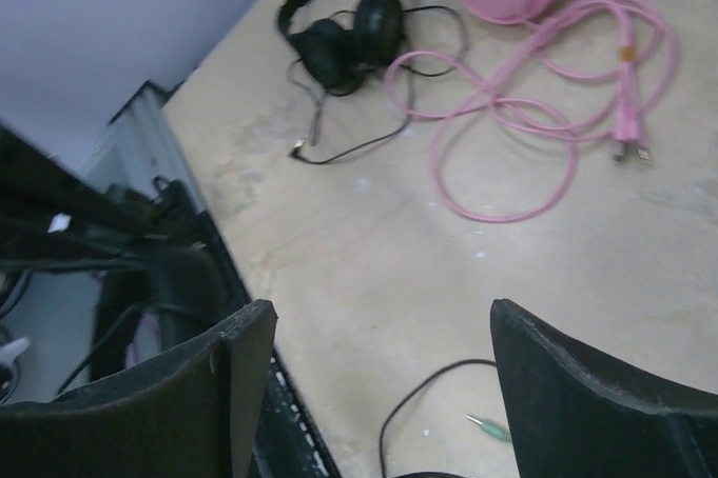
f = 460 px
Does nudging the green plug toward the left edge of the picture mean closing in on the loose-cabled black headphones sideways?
yes
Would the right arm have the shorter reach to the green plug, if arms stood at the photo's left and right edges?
yes
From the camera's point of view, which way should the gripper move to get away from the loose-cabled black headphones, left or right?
right
